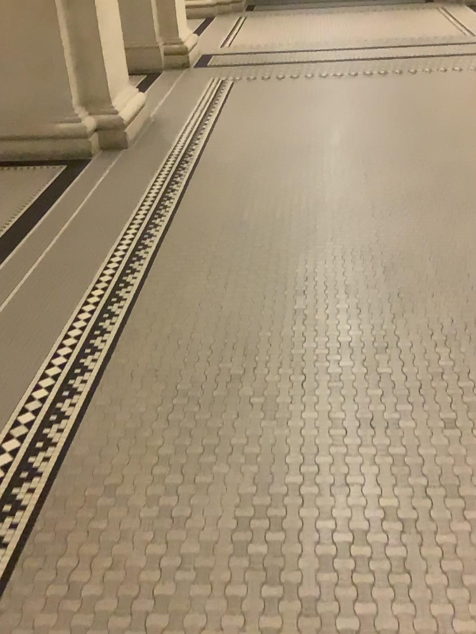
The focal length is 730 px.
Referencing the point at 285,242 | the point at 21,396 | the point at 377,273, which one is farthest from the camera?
the point at 285,242

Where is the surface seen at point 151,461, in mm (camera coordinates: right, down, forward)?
(-236, 395, 1994)

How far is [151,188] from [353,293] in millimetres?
1669

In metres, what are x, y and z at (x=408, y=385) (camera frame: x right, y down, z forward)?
(0.52, 0.21, 2.22)

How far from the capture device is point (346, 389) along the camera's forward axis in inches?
87.6

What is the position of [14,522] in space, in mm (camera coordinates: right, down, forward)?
(-556, 513, 1829)

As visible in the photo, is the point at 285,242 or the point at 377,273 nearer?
the point at 377,273

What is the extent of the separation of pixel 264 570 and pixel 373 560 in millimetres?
249

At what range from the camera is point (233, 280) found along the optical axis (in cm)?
295

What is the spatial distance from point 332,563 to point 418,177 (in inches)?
108

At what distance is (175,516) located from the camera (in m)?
1.80

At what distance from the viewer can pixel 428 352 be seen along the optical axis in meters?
2.39

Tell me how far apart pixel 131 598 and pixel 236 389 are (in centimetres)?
81

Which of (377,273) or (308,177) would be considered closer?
(377,273)

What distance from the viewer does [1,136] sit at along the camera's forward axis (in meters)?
4.62

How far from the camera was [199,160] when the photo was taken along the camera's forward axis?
439 centimetres

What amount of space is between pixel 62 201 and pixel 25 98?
0.96m

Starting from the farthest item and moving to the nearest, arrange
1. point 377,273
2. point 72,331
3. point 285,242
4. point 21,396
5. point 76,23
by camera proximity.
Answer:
point 76,23
point 285,242
point 377,273
point 72,331
point 21,396

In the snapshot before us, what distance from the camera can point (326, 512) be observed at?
1775mm

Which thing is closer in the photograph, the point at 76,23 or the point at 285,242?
the point at 285,242

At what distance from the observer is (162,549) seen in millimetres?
1706

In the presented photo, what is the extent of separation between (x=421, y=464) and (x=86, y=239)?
2084 mm

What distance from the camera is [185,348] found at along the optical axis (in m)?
2.50
